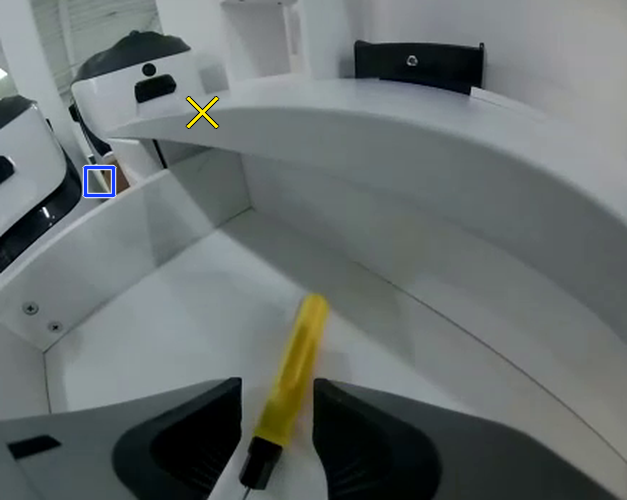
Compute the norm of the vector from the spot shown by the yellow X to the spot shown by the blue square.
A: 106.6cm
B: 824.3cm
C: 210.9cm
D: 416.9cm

A

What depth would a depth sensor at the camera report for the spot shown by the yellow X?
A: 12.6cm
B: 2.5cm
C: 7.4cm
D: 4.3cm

C

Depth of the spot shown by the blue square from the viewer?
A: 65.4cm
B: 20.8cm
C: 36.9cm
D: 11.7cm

A

